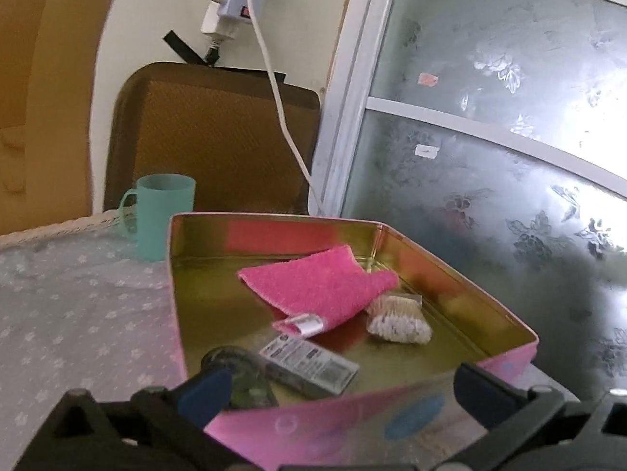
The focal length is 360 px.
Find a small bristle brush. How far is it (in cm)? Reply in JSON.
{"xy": [399, 321], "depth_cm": 35.6}
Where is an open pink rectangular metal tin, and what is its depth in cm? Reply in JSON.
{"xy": [507, 337], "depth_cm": 32.7}
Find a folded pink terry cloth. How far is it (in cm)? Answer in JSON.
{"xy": [320, 289], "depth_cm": 40.3}
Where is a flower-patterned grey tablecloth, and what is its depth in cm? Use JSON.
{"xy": [61, 318], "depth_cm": 26.0}
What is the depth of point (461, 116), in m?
0.469
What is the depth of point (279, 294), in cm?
38.2
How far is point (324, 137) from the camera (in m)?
0.615
